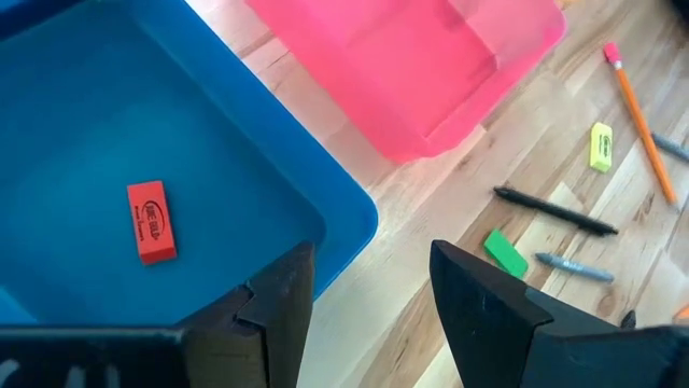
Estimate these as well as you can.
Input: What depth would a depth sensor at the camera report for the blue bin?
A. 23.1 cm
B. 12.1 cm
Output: A. 23.1 cm
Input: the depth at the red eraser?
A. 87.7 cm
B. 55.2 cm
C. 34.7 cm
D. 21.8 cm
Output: D. 21.8 cm
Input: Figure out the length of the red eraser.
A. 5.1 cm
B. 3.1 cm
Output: A. 5.1 cm
